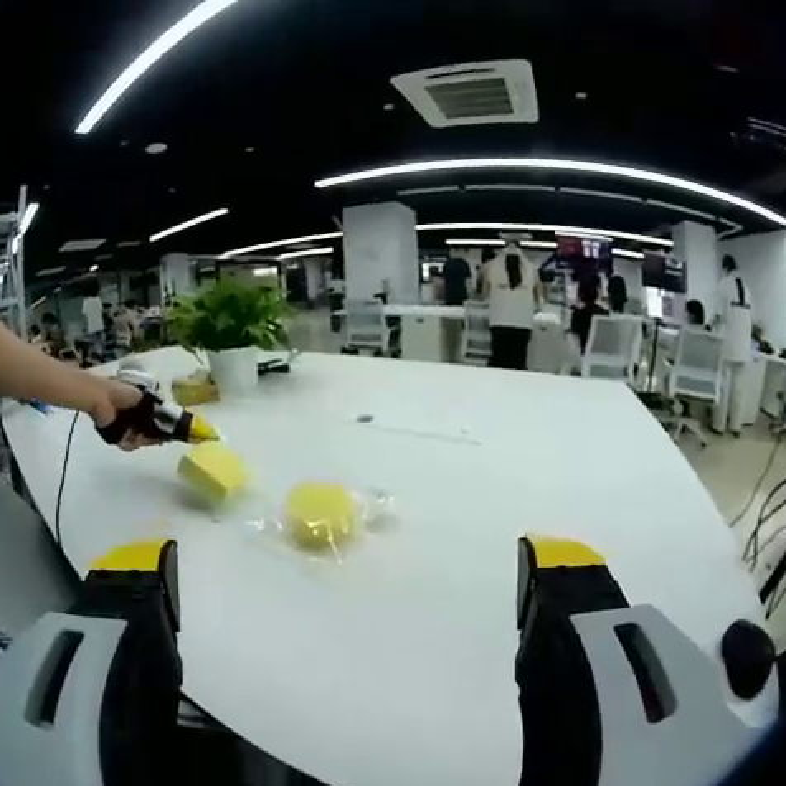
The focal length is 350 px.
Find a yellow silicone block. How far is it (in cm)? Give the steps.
Location: (319, 511)
Endpoints: (286, 516), (357, 516)
Size in the image = 357 - 286 = 71 px
True size ~ 8.1 cm
Distance = focal length * true size / size in the image = 350 * 8.1 / 71 = 39.9 cm
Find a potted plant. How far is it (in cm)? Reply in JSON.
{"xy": [232, 321], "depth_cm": 86.7}
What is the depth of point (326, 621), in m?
0.265
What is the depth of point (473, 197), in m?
5.029
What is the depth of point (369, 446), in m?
0.611
